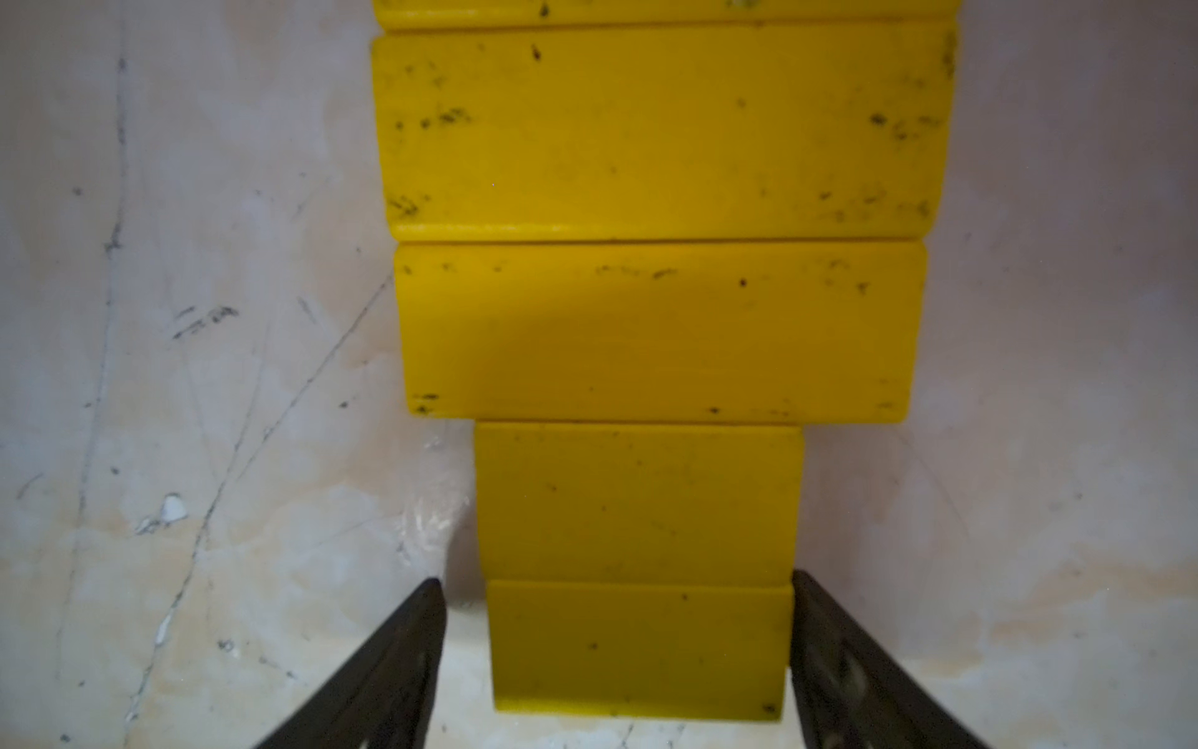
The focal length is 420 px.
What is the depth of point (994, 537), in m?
0.095
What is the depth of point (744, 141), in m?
0.067
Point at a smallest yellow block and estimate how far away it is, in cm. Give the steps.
Location: (637, 649)
Opposite edges: (491, 651), (788, 650)
Size in pixels = √((788 − 491)² + (651 − 650)²) = 297 px
True size ≈ 5.9 cm
Distance = focal length × true size / size in pixels = 420 × 5.9 / 297 = 8.3 cm
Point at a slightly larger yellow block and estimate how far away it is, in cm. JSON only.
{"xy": [637, 503], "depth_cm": 7.9}
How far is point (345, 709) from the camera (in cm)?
6.5
